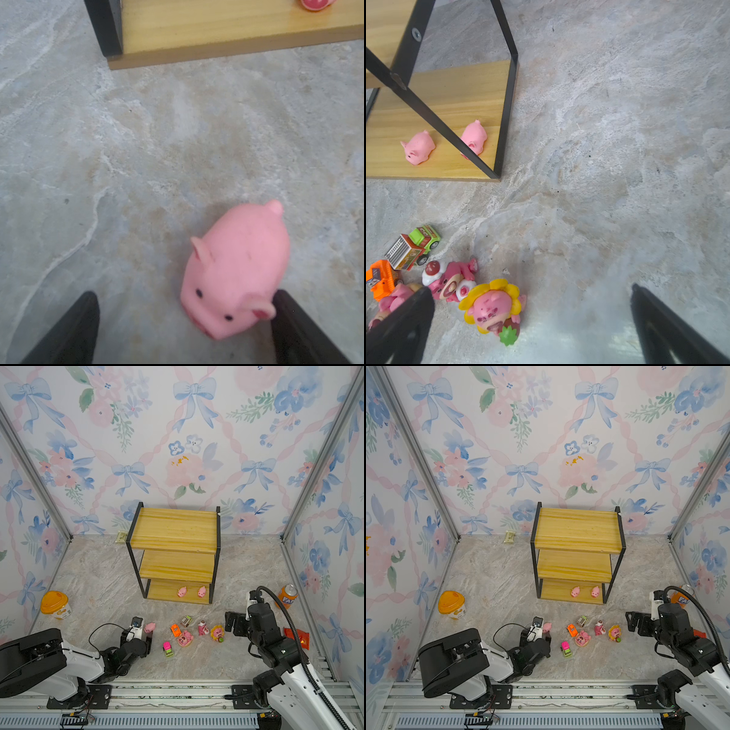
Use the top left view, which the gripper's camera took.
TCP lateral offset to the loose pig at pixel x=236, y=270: right: 2 centimetres
